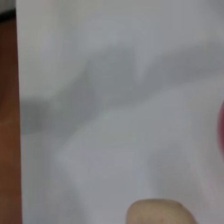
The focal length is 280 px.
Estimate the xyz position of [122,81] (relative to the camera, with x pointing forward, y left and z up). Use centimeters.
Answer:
(43.8, -1.6, 4.7)

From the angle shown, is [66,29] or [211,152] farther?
[66,29]

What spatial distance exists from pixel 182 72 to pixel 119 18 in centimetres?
16.7

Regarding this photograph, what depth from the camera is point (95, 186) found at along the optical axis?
361 millimetres

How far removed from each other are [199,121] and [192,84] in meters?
0.059

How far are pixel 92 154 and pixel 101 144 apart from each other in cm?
1.8

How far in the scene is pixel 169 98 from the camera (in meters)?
0.404

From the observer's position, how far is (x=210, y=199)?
0.326 metres

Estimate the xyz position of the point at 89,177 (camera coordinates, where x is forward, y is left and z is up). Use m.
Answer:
(0.369, 0.029, -0.085)

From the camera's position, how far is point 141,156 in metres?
0.369

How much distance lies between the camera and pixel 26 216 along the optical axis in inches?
14.30

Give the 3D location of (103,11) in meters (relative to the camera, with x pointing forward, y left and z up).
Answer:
(0.530, 0.015, 0.188)

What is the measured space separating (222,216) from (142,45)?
0.918ft

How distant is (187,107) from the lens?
392mm

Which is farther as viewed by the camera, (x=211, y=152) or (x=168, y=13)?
(x=168, y=13)

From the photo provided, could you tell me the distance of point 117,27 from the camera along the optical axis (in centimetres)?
49.9

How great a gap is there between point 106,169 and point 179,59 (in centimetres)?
20.2

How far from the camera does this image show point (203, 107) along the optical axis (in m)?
0.387

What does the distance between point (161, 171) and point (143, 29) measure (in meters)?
0.250

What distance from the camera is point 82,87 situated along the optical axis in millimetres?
447
